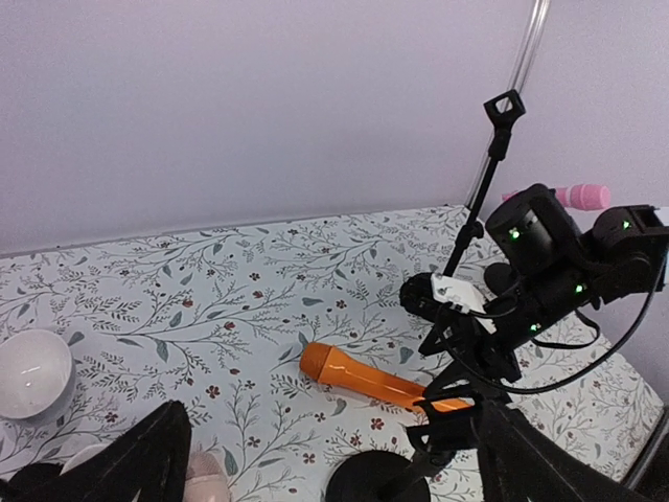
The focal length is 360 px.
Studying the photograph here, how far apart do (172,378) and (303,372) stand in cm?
16.3

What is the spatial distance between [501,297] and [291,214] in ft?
1.590

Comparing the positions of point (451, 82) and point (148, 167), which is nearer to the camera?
point (148, 167)

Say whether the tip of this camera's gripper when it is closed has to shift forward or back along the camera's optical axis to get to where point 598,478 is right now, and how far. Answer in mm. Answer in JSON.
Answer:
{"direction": "back", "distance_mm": 46}

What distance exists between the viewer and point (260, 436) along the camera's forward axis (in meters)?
0.350

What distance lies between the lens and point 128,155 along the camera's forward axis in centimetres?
50.5

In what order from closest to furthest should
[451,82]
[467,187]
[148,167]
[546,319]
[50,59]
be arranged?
[546,319], [50,59], [148,167], [451,82], [467,187]

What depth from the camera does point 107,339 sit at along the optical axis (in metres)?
0.398

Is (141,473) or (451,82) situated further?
(451,82)

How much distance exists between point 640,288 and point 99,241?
2.506 feet

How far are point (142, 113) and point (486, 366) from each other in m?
0.572

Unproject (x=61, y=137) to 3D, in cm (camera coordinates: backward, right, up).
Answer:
(-43.2, -42.4, 17.0)

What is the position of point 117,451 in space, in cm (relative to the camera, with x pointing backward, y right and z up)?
(-6.2, -4.9, -4.7)

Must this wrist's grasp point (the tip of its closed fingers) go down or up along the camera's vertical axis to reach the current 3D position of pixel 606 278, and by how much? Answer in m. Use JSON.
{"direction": "up", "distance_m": 0.025}

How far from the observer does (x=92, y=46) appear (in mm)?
380

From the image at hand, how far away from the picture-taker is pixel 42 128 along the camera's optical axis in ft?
1.336

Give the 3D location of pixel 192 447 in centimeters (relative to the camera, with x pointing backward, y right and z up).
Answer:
(-32.1, -14.8, -21.5)

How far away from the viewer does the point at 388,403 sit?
0.412m

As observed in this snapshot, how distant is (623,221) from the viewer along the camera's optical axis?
0.787ft

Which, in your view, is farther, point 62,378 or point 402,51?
point 402,51

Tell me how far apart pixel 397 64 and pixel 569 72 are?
0.411 metres

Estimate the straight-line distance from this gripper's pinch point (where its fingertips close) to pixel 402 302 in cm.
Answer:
22.9

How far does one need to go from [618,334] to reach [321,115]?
0.769 m

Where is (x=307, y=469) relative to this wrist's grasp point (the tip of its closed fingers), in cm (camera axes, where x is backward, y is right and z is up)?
(-23.4, -2.5, -18.5)

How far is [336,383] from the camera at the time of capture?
396mm

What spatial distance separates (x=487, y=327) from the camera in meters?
0.321

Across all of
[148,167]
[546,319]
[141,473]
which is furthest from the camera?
[148,167]
